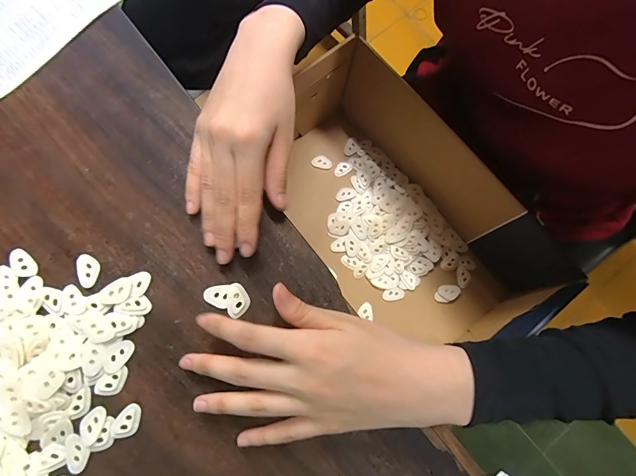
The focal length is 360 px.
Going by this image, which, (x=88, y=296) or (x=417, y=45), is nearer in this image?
(x=88, y=296)

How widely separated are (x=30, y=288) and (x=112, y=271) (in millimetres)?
62

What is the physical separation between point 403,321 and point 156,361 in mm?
271

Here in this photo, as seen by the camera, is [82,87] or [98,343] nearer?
[98,343]

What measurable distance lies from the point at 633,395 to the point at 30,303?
441mm

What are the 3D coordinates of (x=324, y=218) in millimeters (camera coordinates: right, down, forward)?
(8, -24, 454)

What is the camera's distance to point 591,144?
276 millimetres

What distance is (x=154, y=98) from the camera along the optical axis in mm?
313

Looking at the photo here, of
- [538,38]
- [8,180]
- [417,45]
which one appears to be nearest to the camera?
[538,38]

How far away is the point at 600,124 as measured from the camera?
0.256m

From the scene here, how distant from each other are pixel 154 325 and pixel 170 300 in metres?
0.022

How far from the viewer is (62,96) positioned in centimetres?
31.5

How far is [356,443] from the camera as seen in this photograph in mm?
265

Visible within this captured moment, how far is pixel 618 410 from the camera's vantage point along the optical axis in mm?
256

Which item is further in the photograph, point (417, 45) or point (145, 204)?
point (417, 45)

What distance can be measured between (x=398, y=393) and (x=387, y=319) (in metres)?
0.200

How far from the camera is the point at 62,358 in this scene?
269mm

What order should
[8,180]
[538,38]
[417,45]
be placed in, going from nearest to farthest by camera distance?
[538,38], [8,180], [417,45]

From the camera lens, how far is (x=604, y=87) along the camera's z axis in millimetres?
238

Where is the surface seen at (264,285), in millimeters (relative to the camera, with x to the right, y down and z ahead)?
(-42, 37, 286)

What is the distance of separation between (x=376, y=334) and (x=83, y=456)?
22.8cm

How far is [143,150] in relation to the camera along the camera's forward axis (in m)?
0.305

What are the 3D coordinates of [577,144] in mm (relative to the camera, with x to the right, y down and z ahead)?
(209, -75, 294)
